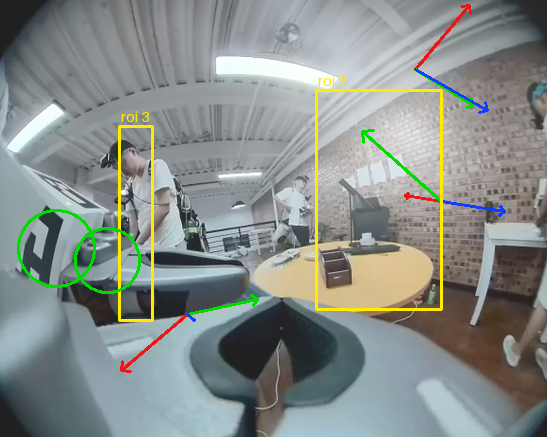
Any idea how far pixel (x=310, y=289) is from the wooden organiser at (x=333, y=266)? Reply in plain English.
Straight line: 0.14 m.

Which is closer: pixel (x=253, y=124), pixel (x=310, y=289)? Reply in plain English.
That would be pixel (x=310, y=289).

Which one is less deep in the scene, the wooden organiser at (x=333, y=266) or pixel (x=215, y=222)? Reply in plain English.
The nearer one is the wooden organiser at (x=333, y=266).

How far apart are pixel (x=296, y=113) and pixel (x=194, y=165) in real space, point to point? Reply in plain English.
Best guess: 3.29 m.

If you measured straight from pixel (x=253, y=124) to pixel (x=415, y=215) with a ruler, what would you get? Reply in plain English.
Straight line: 3.19 m.

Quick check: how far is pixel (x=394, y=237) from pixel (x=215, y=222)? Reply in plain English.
Close to 5.44 m.

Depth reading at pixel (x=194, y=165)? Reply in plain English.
4.03 m or so.

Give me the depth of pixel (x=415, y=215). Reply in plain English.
It's 1.32 m away.

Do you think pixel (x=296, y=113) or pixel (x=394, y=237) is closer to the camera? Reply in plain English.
The closer one is pixel (x=394, y=237).

